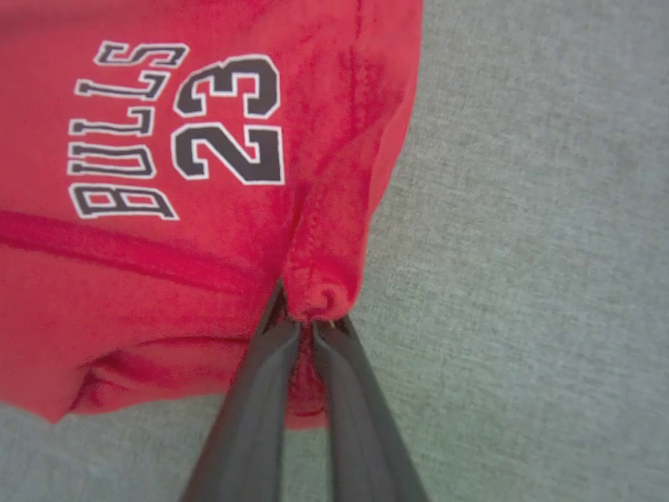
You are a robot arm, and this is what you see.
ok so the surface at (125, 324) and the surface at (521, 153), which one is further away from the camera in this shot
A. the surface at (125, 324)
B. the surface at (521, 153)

B

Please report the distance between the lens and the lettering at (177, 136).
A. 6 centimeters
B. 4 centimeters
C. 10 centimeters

C

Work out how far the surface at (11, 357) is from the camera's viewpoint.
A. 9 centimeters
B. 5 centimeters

A

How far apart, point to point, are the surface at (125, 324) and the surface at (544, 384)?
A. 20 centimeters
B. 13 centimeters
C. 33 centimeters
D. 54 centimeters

B

